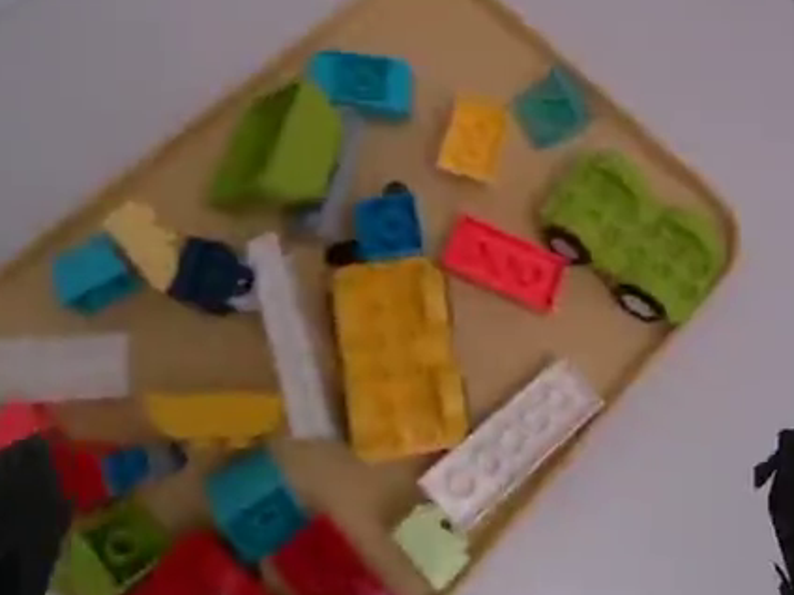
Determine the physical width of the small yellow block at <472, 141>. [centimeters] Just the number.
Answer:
3.3
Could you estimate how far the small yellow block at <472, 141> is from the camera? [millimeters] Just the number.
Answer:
405
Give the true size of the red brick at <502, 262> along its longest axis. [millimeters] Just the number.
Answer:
65
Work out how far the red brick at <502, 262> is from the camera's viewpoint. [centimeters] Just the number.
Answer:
39.4
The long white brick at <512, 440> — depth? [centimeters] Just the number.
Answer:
36.2
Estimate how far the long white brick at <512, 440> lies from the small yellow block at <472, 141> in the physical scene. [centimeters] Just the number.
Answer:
15.9
